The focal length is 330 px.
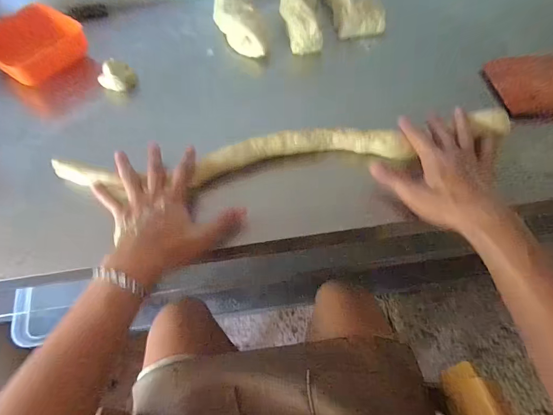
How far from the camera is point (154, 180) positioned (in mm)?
408

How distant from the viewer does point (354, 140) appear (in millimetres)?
459

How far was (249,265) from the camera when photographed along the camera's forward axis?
98.6 cm

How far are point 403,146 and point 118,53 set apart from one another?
1.769 feet

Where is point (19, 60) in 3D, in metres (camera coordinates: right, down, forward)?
(-0.441, -0.252, 0.536)

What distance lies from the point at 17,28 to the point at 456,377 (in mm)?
911

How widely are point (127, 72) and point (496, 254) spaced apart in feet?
1.961

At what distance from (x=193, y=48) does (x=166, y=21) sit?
0.453 feet

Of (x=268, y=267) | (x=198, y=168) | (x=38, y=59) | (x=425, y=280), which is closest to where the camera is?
(x=198, y=168)

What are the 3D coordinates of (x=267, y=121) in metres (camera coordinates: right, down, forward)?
(-0.019, -0.163, 0.618)

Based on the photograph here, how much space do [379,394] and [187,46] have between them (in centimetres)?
67.9

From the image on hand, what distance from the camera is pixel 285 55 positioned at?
0.609m

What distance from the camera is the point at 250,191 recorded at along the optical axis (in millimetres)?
465

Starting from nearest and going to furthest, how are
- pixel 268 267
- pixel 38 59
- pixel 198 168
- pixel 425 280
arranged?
pixel 198 168 < pixel 38 59 < pixel 268 267 < pixel 425 280

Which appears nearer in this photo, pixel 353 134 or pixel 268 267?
pixel 353 134

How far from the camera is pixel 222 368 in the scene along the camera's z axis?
1.593 ft

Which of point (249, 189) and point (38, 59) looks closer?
point (249, 189)

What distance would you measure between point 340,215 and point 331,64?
0.325 meters

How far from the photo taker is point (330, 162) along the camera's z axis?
473 millimetres

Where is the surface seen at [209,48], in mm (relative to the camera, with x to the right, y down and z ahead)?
(-129, -303, 617)

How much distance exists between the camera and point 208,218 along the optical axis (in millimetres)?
449

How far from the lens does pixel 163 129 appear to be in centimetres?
54.5

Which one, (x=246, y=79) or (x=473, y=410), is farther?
(x=246, y=79)
